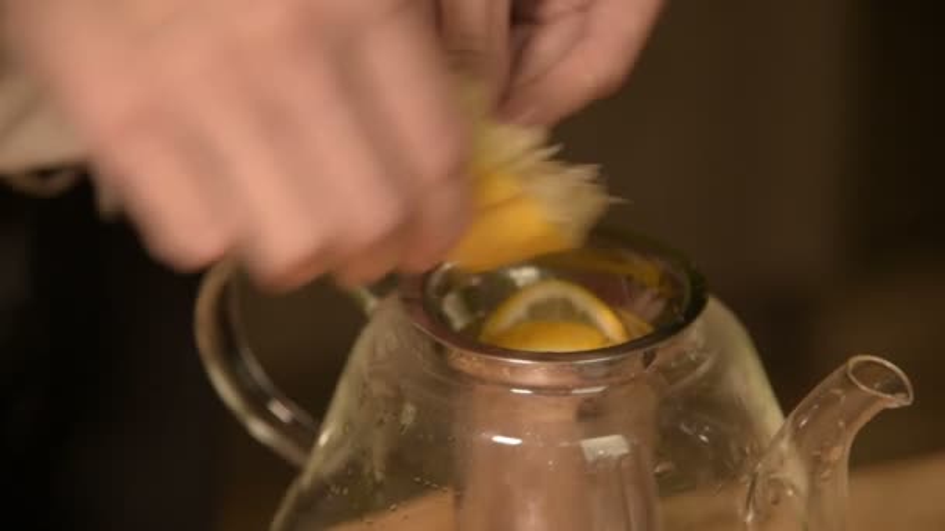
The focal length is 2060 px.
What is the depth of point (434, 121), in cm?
45.4
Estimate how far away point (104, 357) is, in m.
0.78
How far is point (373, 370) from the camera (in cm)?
57.2
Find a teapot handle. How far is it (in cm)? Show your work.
Pixel: (249, 371)
Opposite edges: (204, 278), (300, 466)
Apparent span = √((300 - 204)² + (466 - 278)²) = 211 px
Real span ≈ 6.6 cm
Depth = focal length · real span / apparent span = 2060 · 6.6 / 211 = 64.4 cm
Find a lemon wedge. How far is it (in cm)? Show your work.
Pixel: (523, 196)
Opposite edges: (470, 87), (541, 253)
Apparent span = √((541 - 470)² + (253 - 87)²) = 181 px
Real span ≈ 4.7 cm
Depth = focal length · real span / apparent span = 2060 · 4.7 / 181 = 53.5 cm
